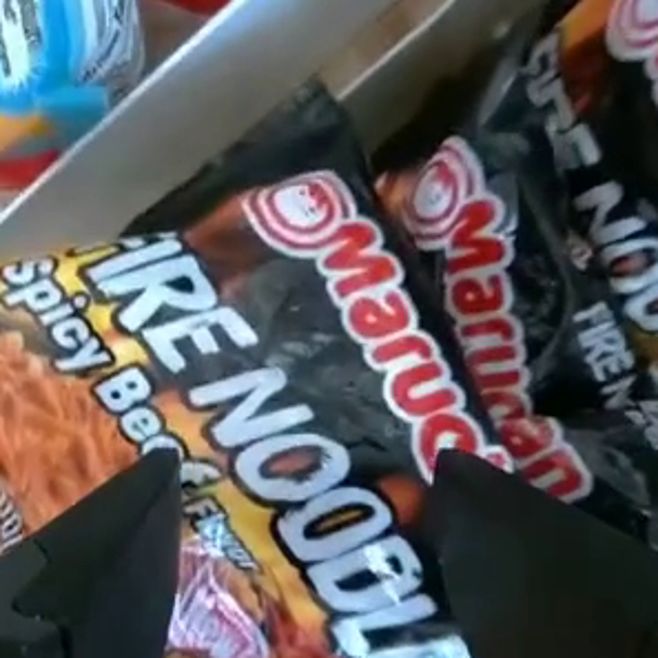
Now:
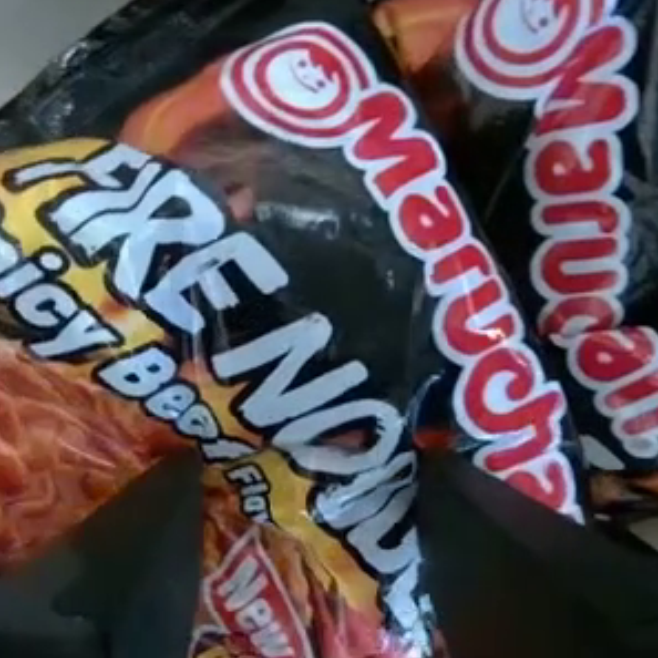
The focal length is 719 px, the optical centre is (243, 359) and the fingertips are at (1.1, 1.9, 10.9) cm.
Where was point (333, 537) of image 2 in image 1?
[294, 566]
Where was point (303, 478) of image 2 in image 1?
[262, 505]
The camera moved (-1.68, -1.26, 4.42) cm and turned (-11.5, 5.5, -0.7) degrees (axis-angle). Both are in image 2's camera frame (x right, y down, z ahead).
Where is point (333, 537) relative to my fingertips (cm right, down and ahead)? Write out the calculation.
In image 1: (294, 566)
Lens distortion: small
With the camera's turn undone = (294, 566) rotated by (11.5, -5.5, 0.7) degrees = (223, 416)
Shift in y = 416 - 537 = -121 px
Pixels from centre = 416 - 359 = 57 px
Depth = (focal length * move down - pixels from centre * move ahead) / shift = (719 * (-1.26) - 57 * 4.42) / (-121) = (-905.94 - 251.94) / (-121) = -1157.88 / (-121) = 9.6 cm
Right of the camera = (x - centre x) * depth / focal length = (333 - 243) * 9.6 / 719 = 1.2 cm
Down from the camera = (y - centre y) * depth / focal length = (537 - 359) * 9.6 / 719 = 2.4 cm
Offset = (right, down, depth) - fingertips = (1.2, 2.4, 9.6) - (1.1, 1.9, 10.9) = (0.1, 0.5, -1.3) cm
Would closing now pinch that exact spot? yes
